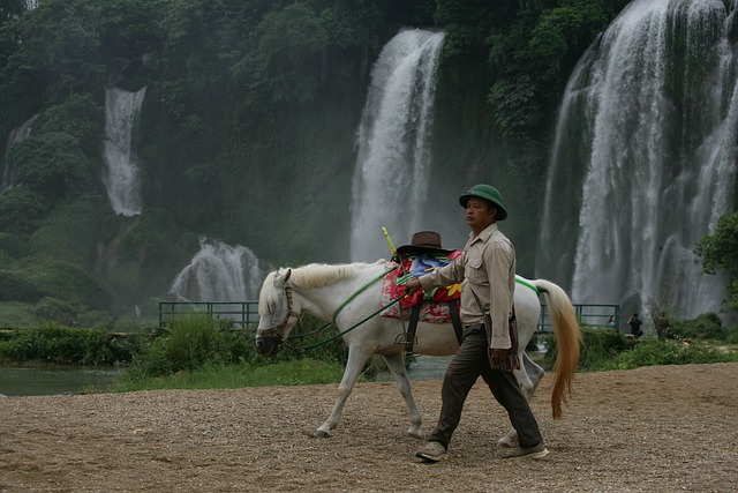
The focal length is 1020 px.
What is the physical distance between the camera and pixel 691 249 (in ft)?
95.2

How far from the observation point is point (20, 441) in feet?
25.8

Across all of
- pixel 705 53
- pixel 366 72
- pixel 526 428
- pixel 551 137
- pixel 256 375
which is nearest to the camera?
pixel 526 428

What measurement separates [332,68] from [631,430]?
36.2 metres

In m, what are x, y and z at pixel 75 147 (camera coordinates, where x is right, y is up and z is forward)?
(-12.94, 4.37, 45.16)

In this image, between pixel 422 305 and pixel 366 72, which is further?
pixel 366 72

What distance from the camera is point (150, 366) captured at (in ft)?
54.1

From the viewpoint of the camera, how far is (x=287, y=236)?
42656mm

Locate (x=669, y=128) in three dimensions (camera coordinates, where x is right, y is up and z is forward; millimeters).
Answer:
(8934, 3498, 30453)

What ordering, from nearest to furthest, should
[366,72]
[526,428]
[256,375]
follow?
[526,428] < [256,375] < [366,72]

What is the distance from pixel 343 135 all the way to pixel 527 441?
3606cm

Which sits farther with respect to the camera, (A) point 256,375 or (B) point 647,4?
(B) point 647,4

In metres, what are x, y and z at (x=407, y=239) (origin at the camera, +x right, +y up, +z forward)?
(1.42, 0.25, 37.56)

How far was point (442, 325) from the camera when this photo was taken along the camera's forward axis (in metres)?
8.45

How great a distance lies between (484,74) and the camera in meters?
39.0

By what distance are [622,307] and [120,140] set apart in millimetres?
26742

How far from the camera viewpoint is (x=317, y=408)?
1023 cm

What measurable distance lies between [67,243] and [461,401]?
1485 inches

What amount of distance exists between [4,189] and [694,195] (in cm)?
3200

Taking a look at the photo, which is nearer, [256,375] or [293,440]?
[293,440]

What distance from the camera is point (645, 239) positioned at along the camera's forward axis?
3031cm

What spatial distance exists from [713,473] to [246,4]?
42230 millimetres

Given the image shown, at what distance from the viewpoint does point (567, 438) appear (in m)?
8.68
